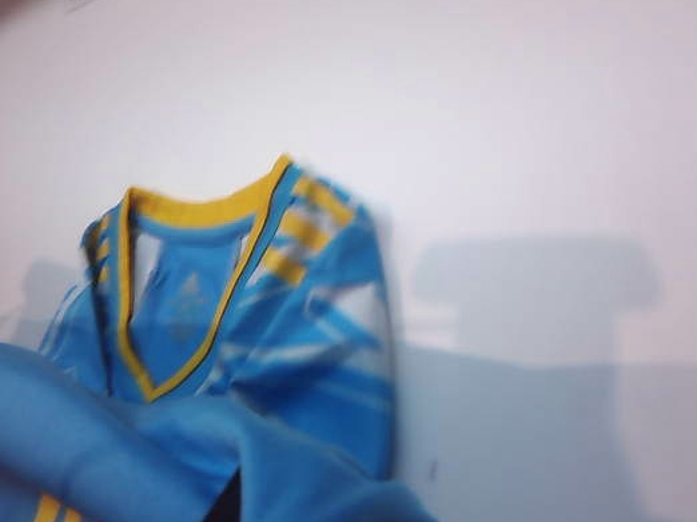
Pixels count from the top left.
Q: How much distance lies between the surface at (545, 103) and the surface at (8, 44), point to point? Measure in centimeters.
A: My estimate is 61.8 cm.
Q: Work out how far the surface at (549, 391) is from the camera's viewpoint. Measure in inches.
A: Maybe 8.8 in.
